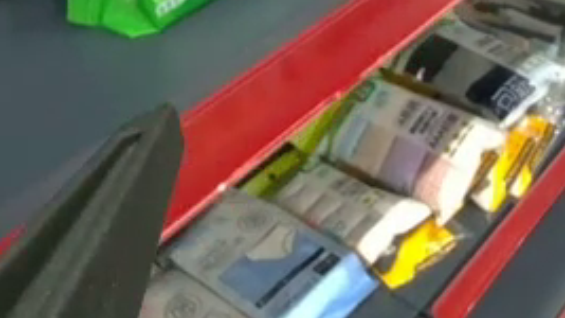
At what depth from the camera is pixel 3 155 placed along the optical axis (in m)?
0.30

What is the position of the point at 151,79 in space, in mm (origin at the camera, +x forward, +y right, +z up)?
(320, -57, 35)

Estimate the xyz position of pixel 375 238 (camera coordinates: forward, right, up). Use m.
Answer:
(0.727, 0.097, -0.084)

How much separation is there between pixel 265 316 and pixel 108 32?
0.39 meters

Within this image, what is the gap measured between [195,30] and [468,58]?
0.54 metres

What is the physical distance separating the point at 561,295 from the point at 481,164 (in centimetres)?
46.7

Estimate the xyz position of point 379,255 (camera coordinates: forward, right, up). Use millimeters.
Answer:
(727, 102, -102)

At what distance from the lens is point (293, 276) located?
700 mm

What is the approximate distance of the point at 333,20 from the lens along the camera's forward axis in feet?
1.15

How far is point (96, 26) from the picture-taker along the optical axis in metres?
0.36

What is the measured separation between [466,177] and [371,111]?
14.8 centimetres

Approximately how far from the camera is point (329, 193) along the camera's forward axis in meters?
0.79

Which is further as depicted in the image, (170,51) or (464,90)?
(464,90)

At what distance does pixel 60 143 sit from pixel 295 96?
10.8 centimetres

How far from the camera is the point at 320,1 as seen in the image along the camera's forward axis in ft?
1.16

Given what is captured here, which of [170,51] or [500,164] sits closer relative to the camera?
[170,51]

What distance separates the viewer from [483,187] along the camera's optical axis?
0.77 meters

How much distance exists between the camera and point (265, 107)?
33.3 cm

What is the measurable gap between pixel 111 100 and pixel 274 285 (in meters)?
0.42

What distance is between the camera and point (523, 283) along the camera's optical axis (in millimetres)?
1120

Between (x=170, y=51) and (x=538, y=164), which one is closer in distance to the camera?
(x=170, y=51)
